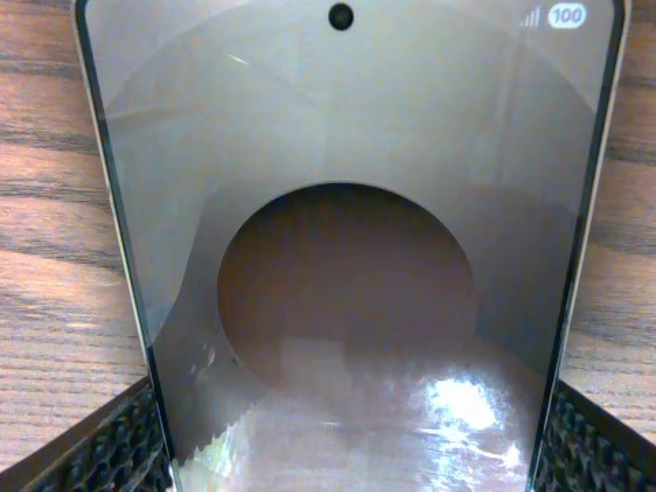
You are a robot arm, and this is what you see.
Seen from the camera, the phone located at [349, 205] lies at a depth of 7.1 centimeters.
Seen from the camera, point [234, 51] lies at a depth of 6.4 centimeters.
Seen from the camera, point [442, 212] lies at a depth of 7.0 centimeters.
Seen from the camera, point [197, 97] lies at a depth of 6.7 centimeters.
